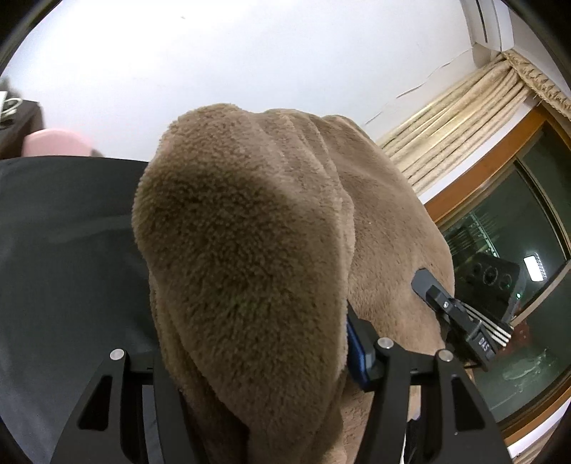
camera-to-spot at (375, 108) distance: 84 cm
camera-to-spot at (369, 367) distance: 7 cm
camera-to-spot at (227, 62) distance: 50 cm
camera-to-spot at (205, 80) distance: 53 cm
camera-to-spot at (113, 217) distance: 20 cm
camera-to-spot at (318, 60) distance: 58 cm
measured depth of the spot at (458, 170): 83 cm
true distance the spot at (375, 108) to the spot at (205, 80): 77 cm
